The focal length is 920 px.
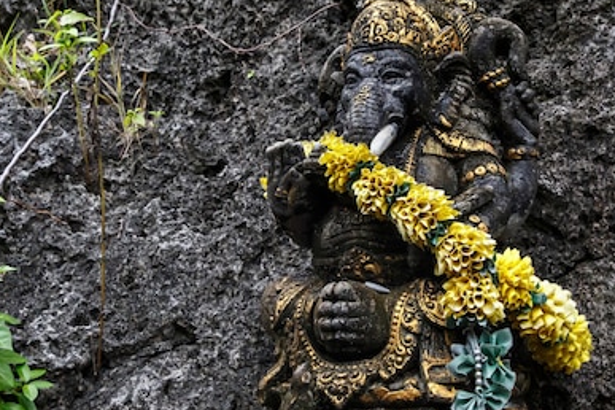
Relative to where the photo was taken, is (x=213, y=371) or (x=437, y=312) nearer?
(x=437, y=312)

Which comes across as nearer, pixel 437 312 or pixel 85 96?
pixel 437 312

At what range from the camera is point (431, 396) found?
231 cm

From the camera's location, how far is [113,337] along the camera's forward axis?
10.7 feet

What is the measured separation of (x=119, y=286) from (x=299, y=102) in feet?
3.09

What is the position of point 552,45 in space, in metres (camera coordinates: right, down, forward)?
(0.81, -0.53, 3.07)

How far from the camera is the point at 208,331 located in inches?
127

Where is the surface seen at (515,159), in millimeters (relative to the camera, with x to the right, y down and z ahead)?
(610, -133, 2724)

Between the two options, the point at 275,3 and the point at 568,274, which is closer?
the point at 568,274

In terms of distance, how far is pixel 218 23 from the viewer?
12.2ft

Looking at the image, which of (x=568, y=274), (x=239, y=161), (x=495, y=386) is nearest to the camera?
(x=495, y=386)

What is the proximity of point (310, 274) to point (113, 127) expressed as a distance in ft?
4.04

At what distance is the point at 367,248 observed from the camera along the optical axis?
2586 millimetres

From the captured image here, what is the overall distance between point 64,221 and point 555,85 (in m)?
1.81

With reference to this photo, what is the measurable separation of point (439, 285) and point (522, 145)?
54 centimetres

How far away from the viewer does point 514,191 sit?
2.65m

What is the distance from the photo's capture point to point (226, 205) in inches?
134

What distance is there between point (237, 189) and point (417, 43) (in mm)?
1020

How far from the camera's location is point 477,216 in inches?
100

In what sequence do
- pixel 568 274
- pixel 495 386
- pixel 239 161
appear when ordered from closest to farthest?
pixel 495 386
pixel 568 274
pixel 239 161

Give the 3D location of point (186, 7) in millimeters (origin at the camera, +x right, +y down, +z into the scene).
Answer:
(-504, -826, 3819)

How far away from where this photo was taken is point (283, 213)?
268 cm

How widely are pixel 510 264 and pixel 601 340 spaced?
610mm
